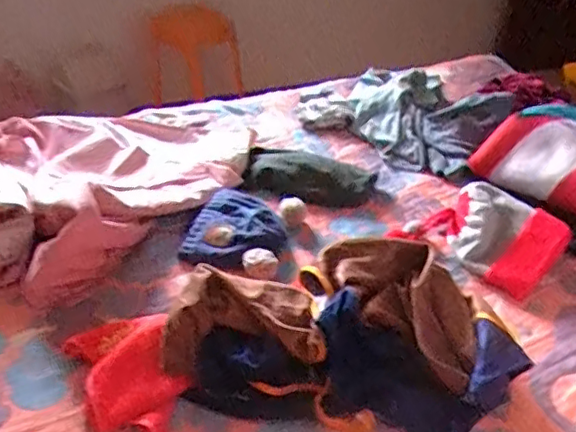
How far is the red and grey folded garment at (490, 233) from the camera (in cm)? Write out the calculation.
Edges: (389, 231), (524, 298)
True size ≈ 22.7 cm
Size in pixels = √((524 - 389)² + (298 - 231)²) = 151 px
Focal length ≈ 580 px
Depth = focal length × true size / size in pixels = 580 × 22.7 / 151 = 87.2 cm
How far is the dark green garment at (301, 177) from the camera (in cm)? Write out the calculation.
Edges: (246, 165), (374, 189)
True size ≈ 22.9 cm
Size in pixels = √((374 - 246)² + (189 - 165)²) = 130 px
Depth = focal length × true size / size in pixels = 580 × 22.9 / 130 = 102.2 cm
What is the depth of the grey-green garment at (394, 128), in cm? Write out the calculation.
Edges: (300, 95), (481, 143)
True size ≈ 38.7 cm
Size in pixels = √((481 - 300)² + (143 - 95)²) = 187 px
Depth = focal length × true size / size in pixels = 580 × 38.7 / 187 = 120.0 cm
